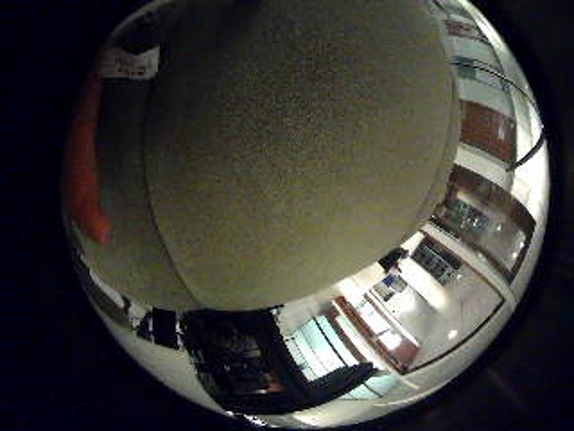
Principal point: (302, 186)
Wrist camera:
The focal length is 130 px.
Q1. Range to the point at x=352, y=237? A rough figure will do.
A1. 17 cm

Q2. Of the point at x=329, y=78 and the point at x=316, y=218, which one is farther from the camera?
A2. the point at x=316, y=218

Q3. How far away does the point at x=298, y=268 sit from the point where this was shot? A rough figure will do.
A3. 15 cm

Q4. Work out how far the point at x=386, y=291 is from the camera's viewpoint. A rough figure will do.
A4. 367 cm

